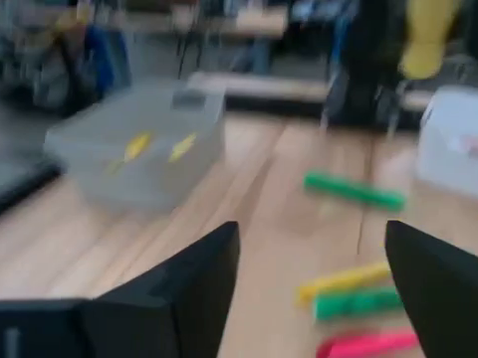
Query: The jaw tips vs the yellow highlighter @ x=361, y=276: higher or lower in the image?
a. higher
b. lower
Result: a.
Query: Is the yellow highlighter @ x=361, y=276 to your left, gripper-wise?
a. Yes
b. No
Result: b.
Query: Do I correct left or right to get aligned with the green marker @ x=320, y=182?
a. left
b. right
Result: b.
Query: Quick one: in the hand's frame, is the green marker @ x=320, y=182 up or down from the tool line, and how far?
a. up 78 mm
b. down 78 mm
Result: b.
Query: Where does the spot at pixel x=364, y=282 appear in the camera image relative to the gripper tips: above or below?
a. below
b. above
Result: a.
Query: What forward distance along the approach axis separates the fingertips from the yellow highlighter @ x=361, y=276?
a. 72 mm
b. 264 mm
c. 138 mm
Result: c.
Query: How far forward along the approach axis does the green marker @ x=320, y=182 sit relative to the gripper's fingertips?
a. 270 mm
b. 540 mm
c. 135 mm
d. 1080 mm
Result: a.
